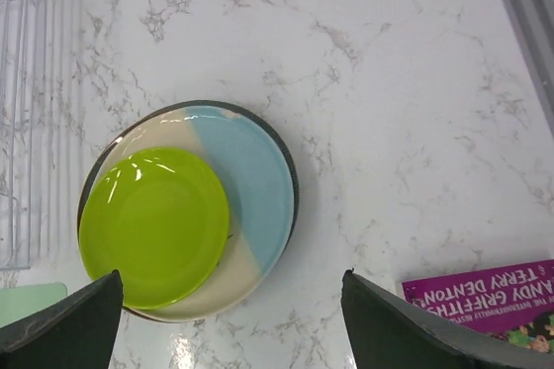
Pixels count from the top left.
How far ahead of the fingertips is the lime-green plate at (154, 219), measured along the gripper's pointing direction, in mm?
168 mm
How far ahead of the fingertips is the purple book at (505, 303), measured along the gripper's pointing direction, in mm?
72 mm
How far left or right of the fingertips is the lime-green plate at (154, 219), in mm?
left 74 mm
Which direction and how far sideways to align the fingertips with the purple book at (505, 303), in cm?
right 22 cm
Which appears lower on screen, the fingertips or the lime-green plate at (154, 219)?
the fingertips
